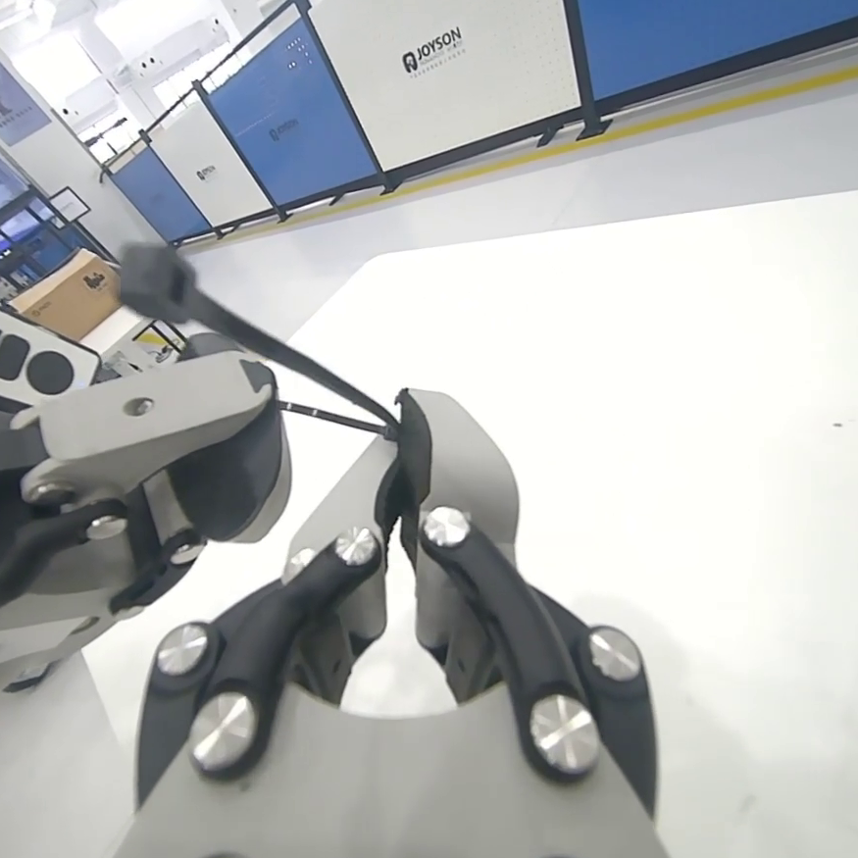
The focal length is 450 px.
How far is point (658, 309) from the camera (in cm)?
32.9
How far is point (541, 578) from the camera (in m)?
0.244
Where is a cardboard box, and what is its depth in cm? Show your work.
Location: (77, 296)
Edge pixels: (53, 273), (92, 328)
Span in the image = sqrt((92 - 53)^2 + (328 - 273)^2) = 67 px
Real span ≈ 21.2 cm
Distance from the camera = focal length * real span / span in the image = 450 * 21.2 / 67 = 142.4 cm
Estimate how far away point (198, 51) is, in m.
3.980
